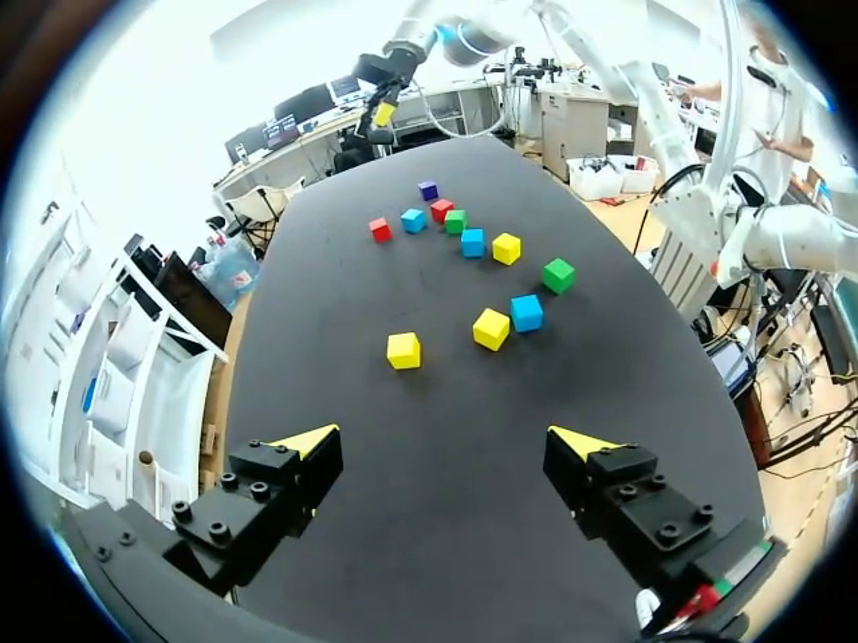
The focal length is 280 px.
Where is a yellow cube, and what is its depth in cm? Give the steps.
Position in the image: (492, 324)
Endpoints: (483, 344), (499, 313)
Apparent span = sqrt((499 - 483)**2 + (344 - 313)**2) = 35 px
Physical span ~ 3.9 cm
Depth = focal length * physical span / apparent span = 280 * 3.9 / 35 = 31.2 cm
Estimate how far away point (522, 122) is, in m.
2.115
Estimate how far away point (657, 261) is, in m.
0.584
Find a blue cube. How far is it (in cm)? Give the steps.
Position in the image: (526, 308)
Endpoints: (523, 296), (530, 330)
Apparent span = sqrt((530 - 523)**2 + (330 - 296)**2) = 35 px
Physical span ~ 4.0 cm
Depth = focal length * physical span / apparent span = 280 * 4.0 / 35 = 32.0 cm
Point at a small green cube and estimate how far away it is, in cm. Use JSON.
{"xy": [558, 275], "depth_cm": 32.9}
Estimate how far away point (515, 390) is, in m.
0.288
